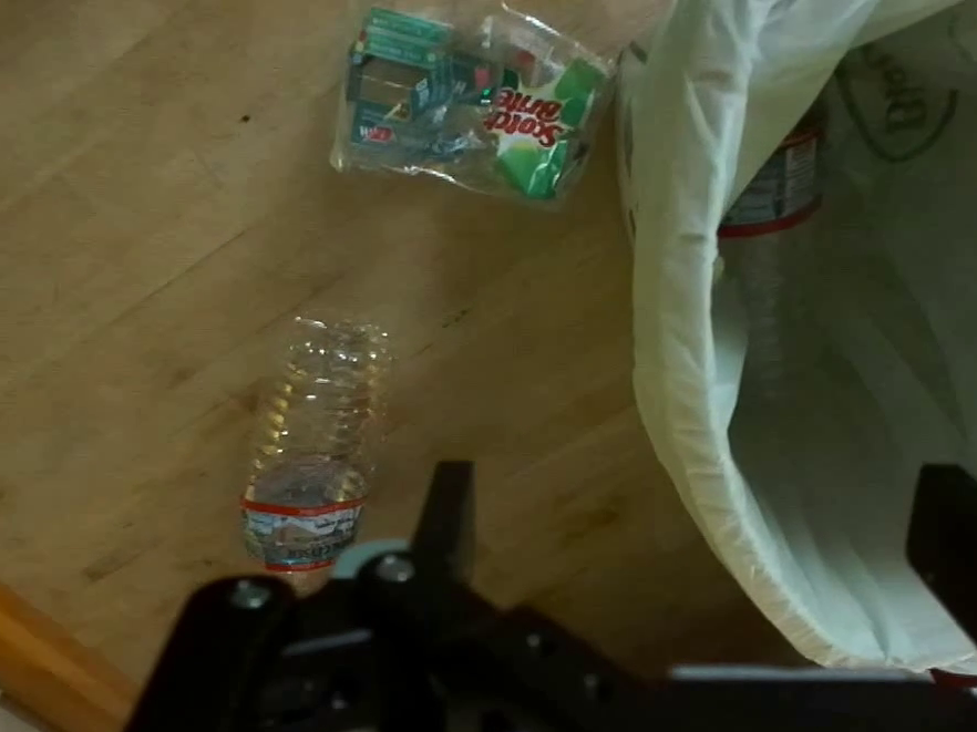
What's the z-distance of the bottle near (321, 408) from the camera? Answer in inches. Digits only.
18.6
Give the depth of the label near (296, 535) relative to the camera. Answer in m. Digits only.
0.500
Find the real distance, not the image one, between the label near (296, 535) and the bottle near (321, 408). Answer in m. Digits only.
0.086
